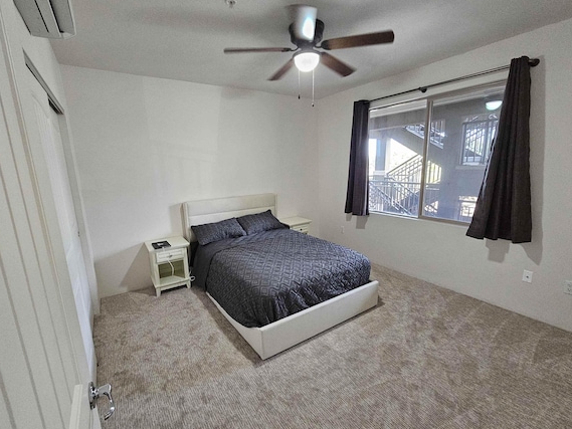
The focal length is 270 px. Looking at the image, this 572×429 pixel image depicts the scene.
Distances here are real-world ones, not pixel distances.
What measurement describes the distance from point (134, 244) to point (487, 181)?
387 cm

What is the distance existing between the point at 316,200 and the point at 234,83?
2.31 meters

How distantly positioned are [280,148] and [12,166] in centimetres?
391

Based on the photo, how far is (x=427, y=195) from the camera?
133 inches

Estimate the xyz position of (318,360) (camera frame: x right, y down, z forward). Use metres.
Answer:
(0.25, 1.14, 2.10)

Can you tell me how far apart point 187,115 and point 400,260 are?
11.0 feet

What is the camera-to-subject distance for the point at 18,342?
0.42 meters

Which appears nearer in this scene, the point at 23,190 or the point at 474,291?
the point at 23,190

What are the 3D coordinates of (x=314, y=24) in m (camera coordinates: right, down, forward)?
(0.20, -1.35, 1.95)

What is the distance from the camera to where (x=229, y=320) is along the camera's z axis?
2.55 meters

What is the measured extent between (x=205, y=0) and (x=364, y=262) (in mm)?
2506

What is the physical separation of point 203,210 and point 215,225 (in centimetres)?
29

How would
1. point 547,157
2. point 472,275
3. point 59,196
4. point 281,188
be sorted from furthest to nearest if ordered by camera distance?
point 281,188
point 472,275
point 547,157
point 59,196

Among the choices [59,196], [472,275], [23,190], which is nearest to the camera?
[23,190]

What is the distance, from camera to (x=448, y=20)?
85.3 inches

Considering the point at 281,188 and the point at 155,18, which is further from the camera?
the point at 281,188

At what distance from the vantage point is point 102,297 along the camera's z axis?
10.1 feet

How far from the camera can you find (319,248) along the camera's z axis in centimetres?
301

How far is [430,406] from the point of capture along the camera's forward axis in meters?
1.70

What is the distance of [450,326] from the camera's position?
250 centimetres

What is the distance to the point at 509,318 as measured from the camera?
2.60 meters

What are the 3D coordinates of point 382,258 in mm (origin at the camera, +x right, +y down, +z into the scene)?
(1371, 633, 3890)

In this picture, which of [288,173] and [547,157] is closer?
[547,157]
